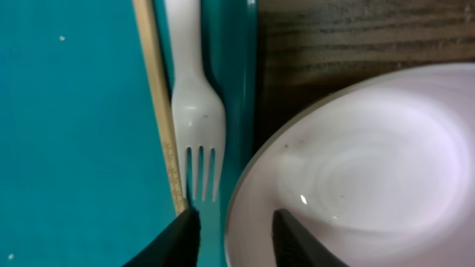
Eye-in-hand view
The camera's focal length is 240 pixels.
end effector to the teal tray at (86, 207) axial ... 4 cm.
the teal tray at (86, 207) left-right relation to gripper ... Left.
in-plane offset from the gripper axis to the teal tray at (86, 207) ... Left: 9 cm, down: 3 cm.
